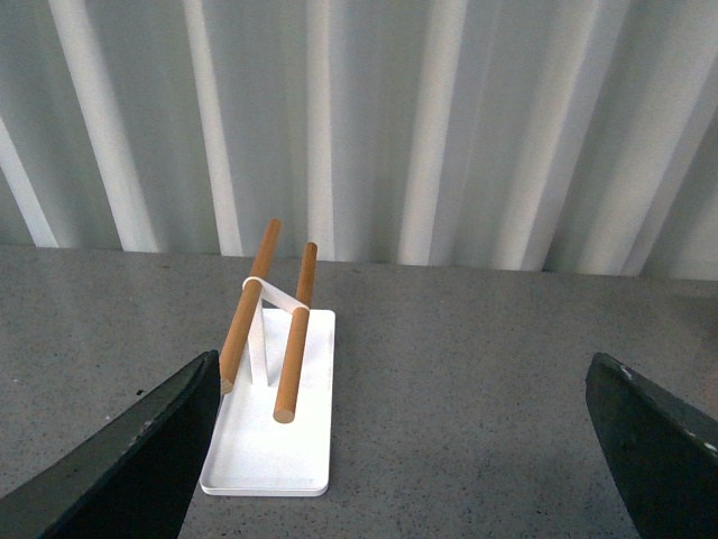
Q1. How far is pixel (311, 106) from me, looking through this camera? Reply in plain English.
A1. Roughly 561 millimetres from the viewpoint.

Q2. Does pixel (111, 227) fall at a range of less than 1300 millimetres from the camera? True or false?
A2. True

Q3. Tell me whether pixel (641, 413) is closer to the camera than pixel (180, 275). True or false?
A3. True

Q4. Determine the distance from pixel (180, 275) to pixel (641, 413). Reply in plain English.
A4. approx 633 millimetres

